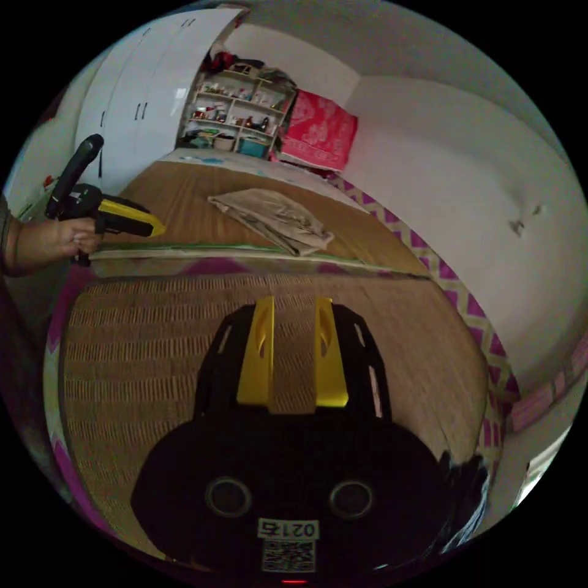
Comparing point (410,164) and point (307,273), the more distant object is point (410,164).
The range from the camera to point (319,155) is 171.0cm.
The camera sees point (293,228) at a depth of 56.3cm.
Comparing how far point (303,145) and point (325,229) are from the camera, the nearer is point (325,229).
